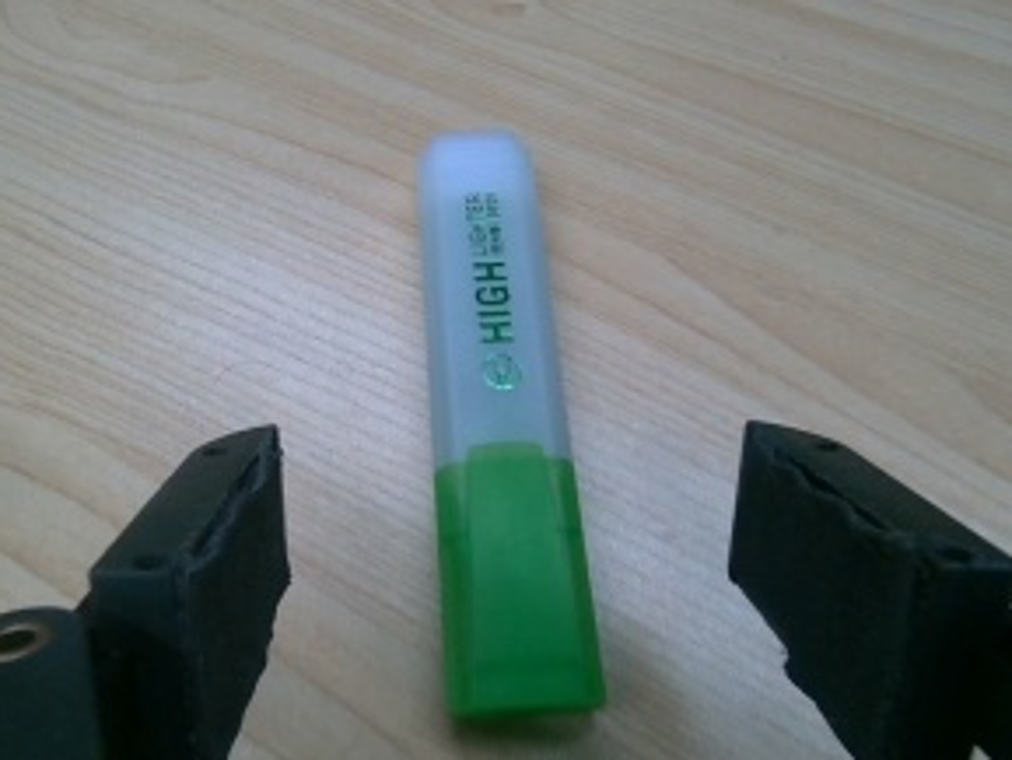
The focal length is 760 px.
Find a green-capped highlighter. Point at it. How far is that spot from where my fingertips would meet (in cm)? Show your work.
Where the fingertips would meet: at (503, 464), depth ~ 11.2 cm
Green-capped highlighter: at (513, 569), depth ~ 12.0 cm
Forward = object depth - fingertip depth = 12.0 - 11.2 = 0.8 cm
Right of the fingertips ~ 0.2 cm
Down from the fingertips ~ 1.7 cm
Total distance = sqrt(forward**2 + right**2 + down**2) = sqrt(0.8**2 + 0.2**2 + 1.7**2) = 1.9 cm
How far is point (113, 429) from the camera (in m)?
0.15
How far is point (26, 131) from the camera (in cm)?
18.9
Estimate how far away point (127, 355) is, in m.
0.16
